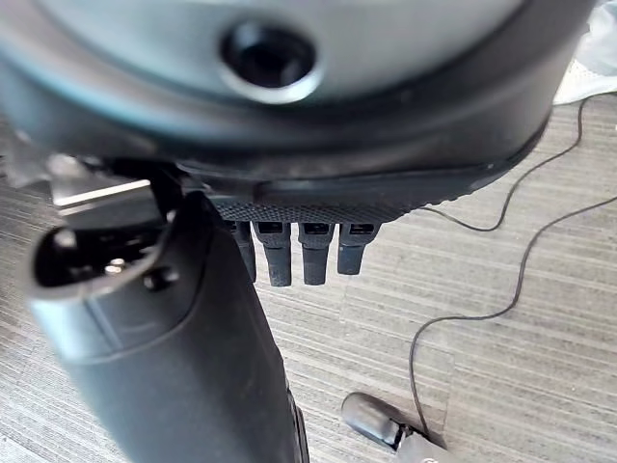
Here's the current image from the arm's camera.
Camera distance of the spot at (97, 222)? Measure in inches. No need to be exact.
2 inches
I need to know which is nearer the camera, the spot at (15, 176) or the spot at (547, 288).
the spot at (15, 176)
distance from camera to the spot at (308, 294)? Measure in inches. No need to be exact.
28 inches
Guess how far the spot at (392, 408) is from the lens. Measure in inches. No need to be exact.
24 inches
